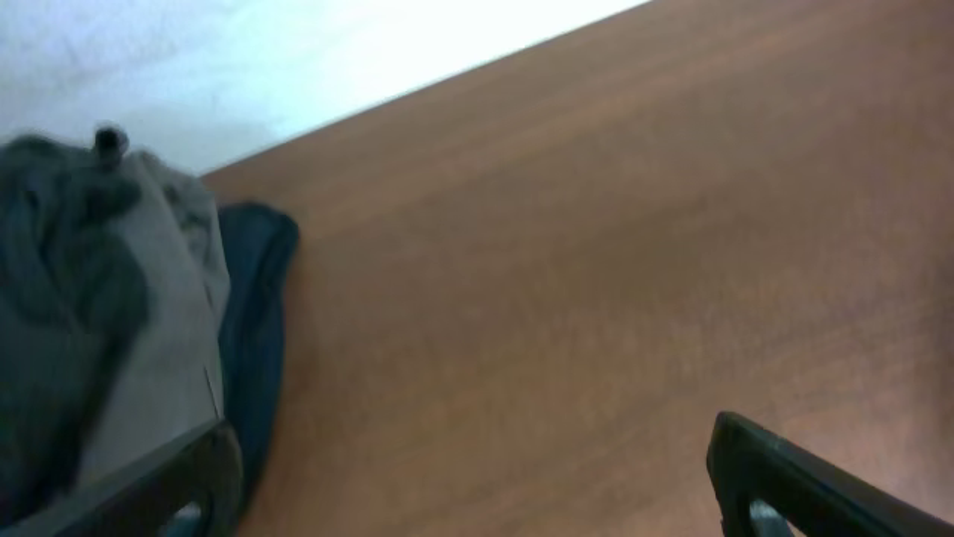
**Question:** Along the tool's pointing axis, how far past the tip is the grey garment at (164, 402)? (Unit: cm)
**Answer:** 11.8 centimeters more.

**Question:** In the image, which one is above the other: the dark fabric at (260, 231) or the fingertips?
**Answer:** The dark fabric at (260, 231) appears above the fingertips in the image.

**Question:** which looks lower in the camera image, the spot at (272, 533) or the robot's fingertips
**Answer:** The spot at (272, 533) is lower in the camera image.

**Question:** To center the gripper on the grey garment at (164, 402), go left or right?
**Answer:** Left.

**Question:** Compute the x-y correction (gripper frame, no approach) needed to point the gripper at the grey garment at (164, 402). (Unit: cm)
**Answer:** It's 15.9 centimeters left and 9.5 centimeters down.

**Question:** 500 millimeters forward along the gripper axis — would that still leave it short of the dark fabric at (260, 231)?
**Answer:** No

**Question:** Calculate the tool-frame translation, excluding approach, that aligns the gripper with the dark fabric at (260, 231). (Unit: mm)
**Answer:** Move the gripper 164 millimeters left and 62 millimeters down.

